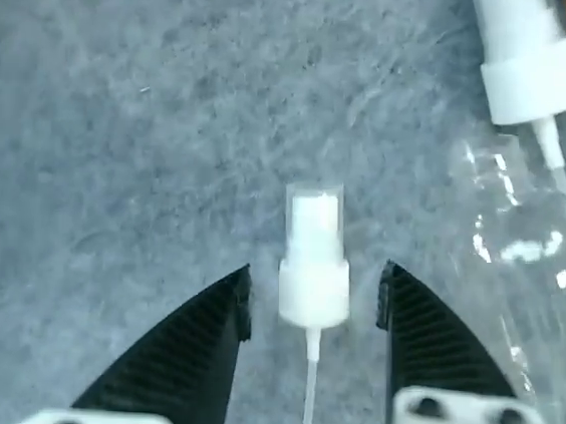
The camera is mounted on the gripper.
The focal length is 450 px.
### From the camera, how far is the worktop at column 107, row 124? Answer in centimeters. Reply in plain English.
The worktop at column 107, row 124 is at a depth of 14.5 cm.

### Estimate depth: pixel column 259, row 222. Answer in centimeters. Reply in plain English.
The camera is separated from pixel column 259, row 222 by 15.1 cm.

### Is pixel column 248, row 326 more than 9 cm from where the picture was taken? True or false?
true

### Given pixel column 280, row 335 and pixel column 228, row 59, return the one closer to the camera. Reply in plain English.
Comparing how far pixel column 280, row 335 and pixel column 228, row 59 are from the camera, the nearer is pixel column 228, row 59.

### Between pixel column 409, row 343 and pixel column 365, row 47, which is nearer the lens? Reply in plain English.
Of pixel column 365, row 47 and pixel column 409, row 343, the shallower in depth is pixel column 409, row 343.

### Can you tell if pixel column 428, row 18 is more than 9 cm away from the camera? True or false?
true

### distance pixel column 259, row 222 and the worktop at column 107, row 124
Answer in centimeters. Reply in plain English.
Pixel column 259, row 222 and the worktop at column 107, row 124 are 5.8 cm apart.

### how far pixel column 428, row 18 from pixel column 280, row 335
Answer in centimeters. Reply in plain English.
Pixel column 428, row 18 and pixel column 280, row 335 are 11.4 cm apart.

